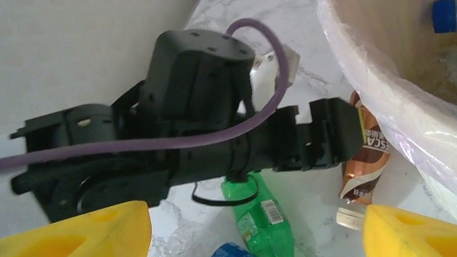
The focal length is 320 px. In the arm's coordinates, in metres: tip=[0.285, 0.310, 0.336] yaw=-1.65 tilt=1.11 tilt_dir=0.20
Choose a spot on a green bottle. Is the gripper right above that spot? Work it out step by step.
Green bottle: pixel (263, 225)
Going straight down, the gripper lands: below the picture
Error right in the picture ≈ -0.132 m
Error up in the picture ≈ 0.063 m
Picture right, in the arm's axes = (cos(yaw), sin(yaw)) = (cos(-1.65), sin(-1.65)) = (-0.079, -0.997)
Picture up, in the arm's axes = (-sin(yaw), cos(yaw)) = (0.997, -0.079)
Move = error right * picture right + error up * picture up = -0.132 * (-0.079, -0.997) + 0.063 * (0.997, -0.079) = (0.073, 0.127) m
Target = tip + move = (0.285, 0.310) + (0.073, 0.127) = (0.358, 0.437) m
Distance to move = sqrt(0.073^2 + 0.127^2) = 0.146 m
Lined up (within 0.02 m)? 0.146 >= 0.02, so no
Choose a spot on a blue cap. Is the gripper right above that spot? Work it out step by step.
Blue cap: pixel (444, 7)
Going straight down, the gripper lands: below the picture
Error right in the picture ≈ 0.102 m
Error up in the picture ≈ 0.200 m
Picture right, in the arm's axes = (cos(yaw), sin(yaw)) = (cos(-1.65), sin(-1.65)) = (-0.079, -0.997)
Picture up, in the arm's axes = (-sin(yaw), cos(yaw)) = (0.997, -0.079)
Move = error right * picture right + error up * picture up = 0.102 * (-0.079, -0.997) + 0.200 * (0.997, -0.079) = (0.191, -0.117) m
Target = tip + move = (0.285, 0.310) + (0.191, -0.117) = (0.476, 0.193) m
Distance to move = sqrt(0.191^2 + (-0.117)^2) = 0.224 m
Lined up (within 0.02 m)? 0.224 >= 0.02, so no
